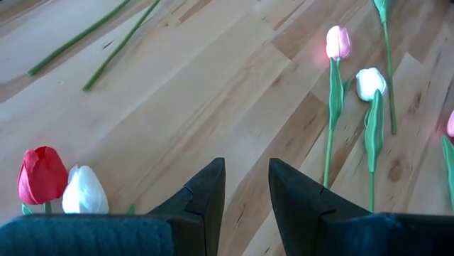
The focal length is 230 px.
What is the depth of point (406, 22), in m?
0.392
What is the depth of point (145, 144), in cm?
22.9
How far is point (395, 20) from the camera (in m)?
0.387
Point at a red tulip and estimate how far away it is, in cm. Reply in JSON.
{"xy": [42, 175], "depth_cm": 17.9}
